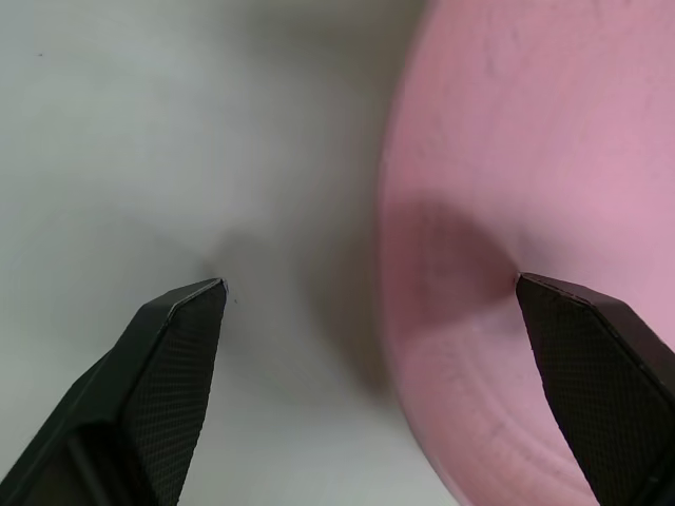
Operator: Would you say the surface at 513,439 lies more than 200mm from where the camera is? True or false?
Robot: False.
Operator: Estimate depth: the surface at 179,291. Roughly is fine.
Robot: 87mm.
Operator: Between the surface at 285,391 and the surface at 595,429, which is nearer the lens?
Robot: The surface at 595,429.
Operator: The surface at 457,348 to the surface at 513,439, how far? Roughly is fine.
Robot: 31mm.
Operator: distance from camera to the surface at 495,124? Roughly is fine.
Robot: 102mm.
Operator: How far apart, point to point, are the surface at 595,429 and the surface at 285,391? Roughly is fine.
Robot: 71mm.
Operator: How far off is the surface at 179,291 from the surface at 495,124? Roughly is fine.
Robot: 84mm.
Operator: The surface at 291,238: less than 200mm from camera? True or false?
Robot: True.
